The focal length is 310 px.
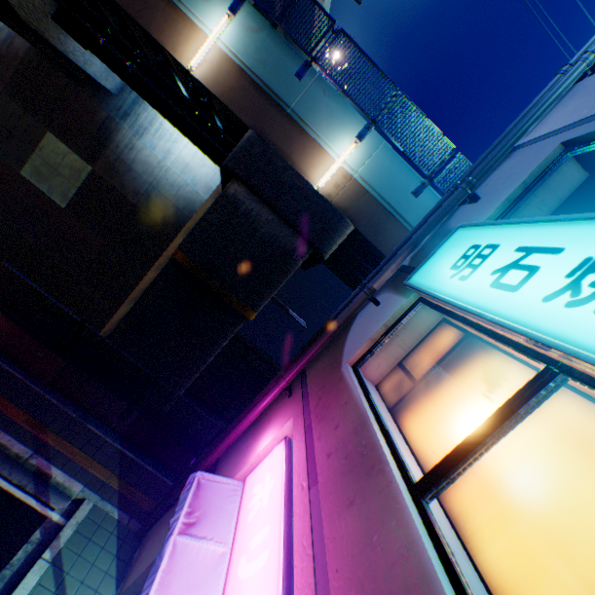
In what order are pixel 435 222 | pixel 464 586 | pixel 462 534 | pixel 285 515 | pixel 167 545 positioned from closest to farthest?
pixel 464 586 → pixel 462 534 → pixel 285 515 → pixel 167 545 → pixel 435 222

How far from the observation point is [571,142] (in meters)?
4.56

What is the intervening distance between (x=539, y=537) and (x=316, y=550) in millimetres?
1818

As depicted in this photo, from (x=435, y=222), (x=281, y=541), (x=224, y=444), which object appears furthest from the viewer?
(x=224, y=444)

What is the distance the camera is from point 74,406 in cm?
881

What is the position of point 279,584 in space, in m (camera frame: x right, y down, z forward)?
(-0.18, 2.87, 3.08)

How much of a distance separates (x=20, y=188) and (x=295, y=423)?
22.5 meters

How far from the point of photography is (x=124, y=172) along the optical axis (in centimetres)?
1817

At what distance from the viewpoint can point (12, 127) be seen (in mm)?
17593

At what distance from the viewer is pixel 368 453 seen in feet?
10.7

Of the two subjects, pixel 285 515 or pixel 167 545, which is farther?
pixel 167 545

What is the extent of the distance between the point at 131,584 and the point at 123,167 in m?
19.2

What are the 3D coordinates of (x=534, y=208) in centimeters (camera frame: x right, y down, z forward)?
(367, -137, 489)

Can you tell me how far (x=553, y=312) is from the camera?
8.38ft

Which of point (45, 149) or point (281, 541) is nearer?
point (281, 541)

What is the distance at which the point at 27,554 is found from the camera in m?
5.92

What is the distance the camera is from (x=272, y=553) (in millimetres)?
3499

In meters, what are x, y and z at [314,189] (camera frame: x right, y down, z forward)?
(0.49, -3.22, 9.34)

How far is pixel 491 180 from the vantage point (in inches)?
228

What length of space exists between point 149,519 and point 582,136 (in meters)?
10.5

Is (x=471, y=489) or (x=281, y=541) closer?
(x=471, y=489)

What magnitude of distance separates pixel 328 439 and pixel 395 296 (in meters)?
2.76

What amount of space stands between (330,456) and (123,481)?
23.9 ft
